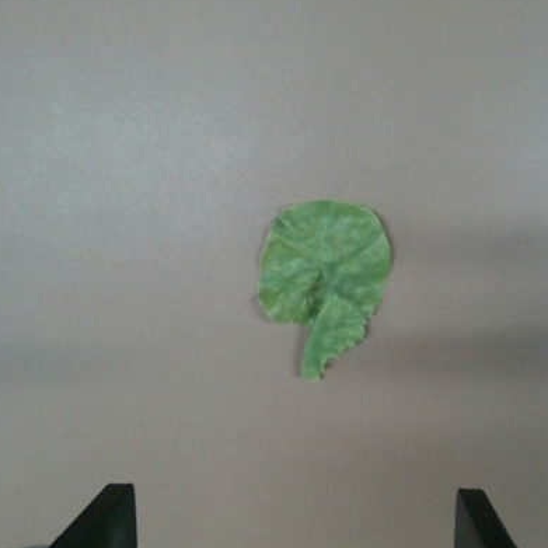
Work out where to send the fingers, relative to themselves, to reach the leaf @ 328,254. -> 0.8 cm to the right, 8.3 cm up, 28.4 cm forward
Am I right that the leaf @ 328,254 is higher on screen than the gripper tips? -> yes
